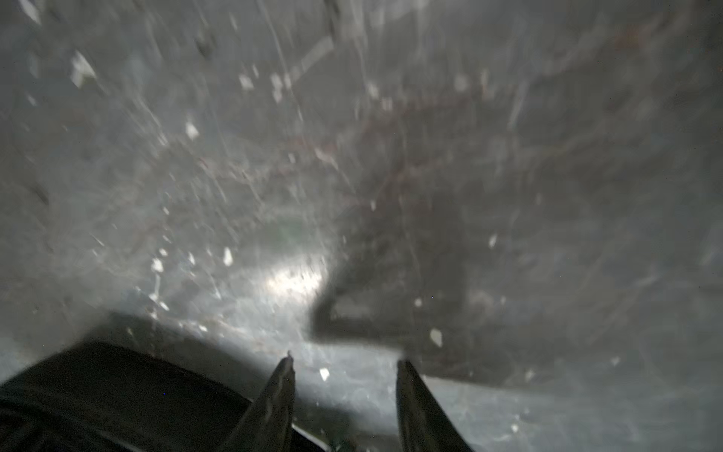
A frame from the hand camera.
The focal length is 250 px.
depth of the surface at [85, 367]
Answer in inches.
5 in.
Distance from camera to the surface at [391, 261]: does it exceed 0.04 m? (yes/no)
Yes.
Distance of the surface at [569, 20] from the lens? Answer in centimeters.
6 cm.
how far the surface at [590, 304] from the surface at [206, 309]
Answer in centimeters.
14 cm.
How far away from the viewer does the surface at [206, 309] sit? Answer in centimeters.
11 cm.
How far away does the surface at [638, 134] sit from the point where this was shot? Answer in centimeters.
6 cm.
